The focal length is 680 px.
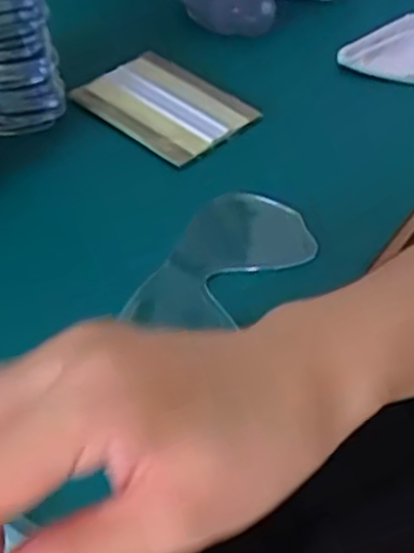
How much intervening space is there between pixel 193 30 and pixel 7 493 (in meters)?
0.44

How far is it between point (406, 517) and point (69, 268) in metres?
0.29

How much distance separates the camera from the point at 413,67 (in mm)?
490

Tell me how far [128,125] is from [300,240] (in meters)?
0.14

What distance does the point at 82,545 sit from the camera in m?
0.17

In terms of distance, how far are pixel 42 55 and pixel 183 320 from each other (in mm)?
187

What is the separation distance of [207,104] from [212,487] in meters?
0.32

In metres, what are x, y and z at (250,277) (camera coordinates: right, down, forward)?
(0.022, 0.002, 0.362)

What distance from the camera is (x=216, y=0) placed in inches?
20.48

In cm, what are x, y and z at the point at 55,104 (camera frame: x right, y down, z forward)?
(-9.3, -10.3, 42.8)

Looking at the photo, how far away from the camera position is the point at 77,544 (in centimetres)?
17.2

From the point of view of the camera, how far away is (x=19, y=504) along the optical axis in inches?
6.28

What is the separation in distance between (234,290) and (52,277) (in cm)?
20.4

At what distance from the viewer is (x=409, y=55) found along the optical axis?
0.49 metres

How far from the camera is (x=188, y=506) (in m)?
0.18

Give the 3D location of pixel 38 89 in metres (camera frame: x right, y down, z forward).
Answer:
(-0.101, -0.109, 0.420)

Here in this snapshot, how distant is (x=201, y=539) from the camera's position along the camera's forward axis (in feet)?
0.60

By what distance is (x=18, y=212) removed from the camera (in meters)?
0.46
